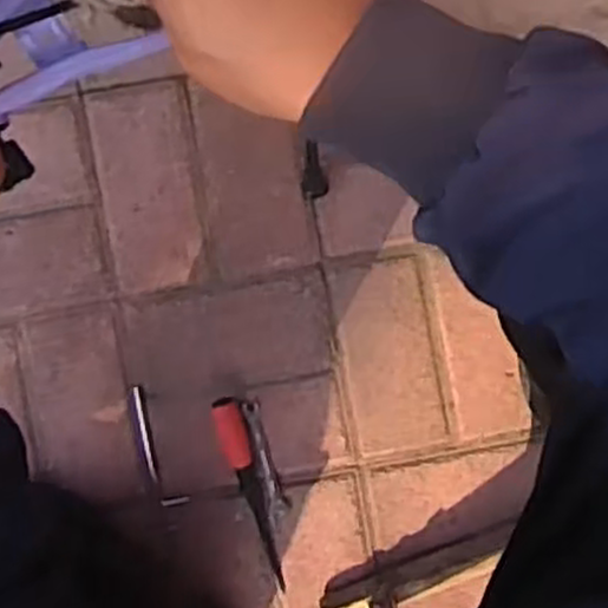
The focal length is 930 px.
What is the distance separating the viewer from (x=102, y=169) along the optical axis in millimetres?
899

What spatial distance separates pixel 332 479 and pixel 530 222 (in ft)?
1.920

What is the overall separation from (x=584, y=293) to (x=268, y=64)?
6.01 inches

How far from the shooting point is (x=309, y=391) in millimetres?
895

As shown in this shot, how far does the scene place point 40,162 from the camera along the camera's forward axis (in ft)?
2.911

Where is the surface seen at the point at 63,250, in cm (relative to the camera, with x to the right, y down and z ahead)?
(-23.1, -5.1, 89.4)

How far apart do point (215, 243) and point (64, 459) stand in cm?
25.1

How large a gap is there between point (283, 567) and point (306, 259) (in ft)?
0.975

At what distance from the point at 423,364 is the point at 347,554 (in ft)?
0.649

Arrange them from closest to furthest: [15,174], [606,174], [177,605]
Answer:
[606,174], [15,174], [177,605]

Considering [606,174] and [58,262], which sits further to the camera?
[58,262]

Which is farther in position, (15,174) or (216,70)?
(15,174)

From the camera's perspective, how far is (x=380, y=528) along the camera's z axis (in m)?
0.895

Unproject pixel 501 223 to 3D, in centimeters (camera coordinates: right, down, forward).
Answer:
(7.5, -3.0, 35.0)

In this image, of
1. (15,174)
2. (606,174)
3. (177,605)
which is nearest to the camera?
(606,174)

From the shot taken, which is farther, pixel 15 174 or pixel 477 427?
pixel 477 427

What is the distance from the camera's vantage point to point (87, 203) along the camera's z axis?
89.5 centimetres

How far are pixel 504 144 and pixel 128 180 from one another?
23.87 inches

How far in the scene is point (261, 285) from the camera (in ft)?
2.947

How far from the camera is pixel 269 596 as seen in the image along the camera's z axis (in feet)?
2.929

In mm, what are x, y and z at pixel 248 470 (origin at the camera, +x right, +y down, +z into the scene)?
(-53, 159, 885)

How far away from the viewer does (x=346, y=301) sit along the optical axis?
0.901 m

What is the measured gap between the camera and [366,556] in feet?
2.930
